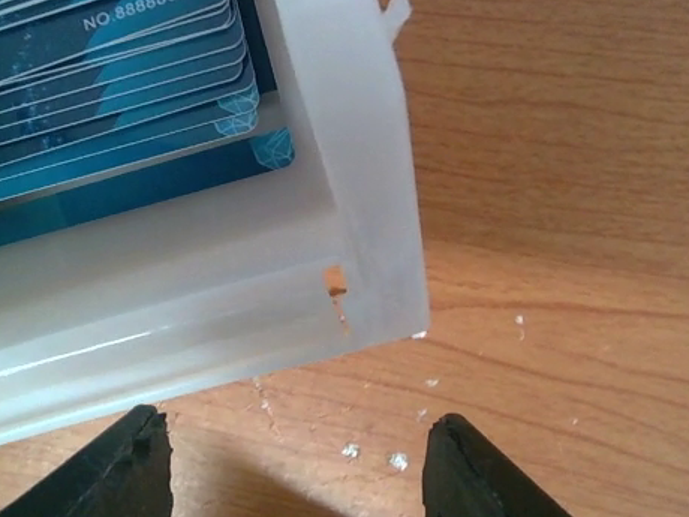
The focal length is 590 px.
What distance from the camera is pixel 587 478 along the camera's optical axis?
0.152 metres

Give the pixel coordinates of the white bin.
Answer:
(373,150)

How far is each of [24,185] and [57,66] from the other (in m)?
0.029

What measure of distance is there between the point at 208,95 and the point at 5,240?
0.220 ft

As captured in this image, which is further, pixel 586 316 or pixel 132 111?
pixel 586 316

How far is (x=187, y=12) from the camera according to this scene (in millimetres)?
111

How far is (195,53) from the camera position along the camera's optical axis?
11.4 cm

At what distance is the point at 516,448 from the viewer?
15.1 centimetres

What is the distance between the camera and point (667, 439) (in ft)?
0.493

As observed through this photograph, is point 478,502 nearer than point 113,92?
Yes

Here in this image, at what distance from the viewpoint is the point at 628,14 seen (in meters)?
0.133

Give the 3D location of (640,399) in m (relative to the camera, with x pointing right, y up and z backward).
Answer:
(0.071, -0.034, -0.149)

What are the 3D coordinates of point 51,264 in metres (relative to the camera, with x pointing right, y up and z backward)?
(-0.073, -0.002, -0.141)

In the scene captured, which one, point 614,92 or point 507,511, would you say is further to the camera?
point 614,92

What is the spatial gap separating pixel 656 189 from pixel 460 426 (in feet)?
0.282

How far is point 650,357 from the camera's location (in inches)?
5.78

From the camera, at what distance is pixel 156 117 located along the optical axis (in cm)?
11.9

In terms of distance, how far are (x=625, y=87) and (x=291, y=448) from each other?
4.63 inches
